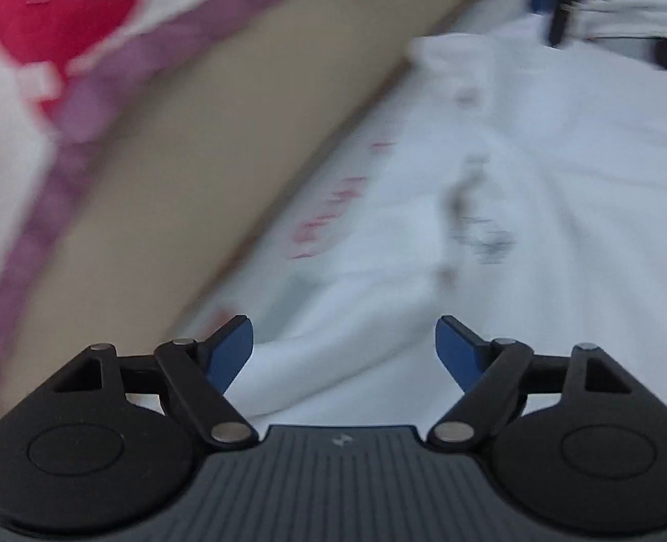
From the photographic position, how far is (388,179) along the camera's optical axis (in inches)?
12.79

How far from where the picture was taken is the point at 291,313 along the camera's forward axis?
31.7 cm

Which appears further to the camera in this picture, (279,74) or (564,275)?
(279,74)

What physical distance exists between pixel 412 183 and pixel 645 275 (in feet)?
0.645

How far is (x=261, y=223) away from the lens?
0.410 meters

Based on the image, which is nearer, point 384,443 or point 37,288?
point 384,443

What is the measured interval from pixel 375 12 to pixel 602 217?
0.348 meters

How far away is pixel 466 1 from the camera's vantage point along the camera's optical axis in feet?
1.392

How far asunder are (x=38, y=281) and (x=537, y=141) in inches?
18.00

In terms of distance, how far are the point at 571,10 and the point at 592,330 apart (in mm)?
179

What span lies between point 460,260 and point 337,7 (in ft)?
1.022

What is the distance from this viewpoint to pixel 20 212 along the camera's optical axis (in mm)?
257

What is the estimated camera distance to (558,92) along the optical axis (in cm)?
23.8

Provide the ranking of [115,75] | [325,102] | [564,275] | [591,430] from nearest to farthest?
[591,430] → [564,275] → [115,75] → [325,102]

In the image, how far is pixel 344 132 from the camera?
41.6 cm

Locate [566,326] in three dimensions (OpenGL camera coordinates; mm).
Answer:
(122, -32, -171)

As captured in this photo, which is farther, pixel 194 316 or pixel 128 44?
pixel 194 316

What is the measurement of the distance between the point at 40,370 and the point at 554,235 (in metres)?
0.501

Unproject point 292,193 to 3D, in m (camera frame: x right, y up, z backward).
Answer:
(-0.046, 0.086, -0.415)

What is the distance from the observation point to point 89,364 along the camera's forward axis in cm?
8.2

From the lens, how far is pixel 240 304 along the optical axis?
37.1cm

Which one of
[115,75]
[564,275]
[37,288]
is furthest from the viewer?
[37,288]

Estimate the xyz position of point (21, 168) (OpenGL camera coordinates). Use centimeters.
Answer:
(-28.1, 8.4, -24.3)
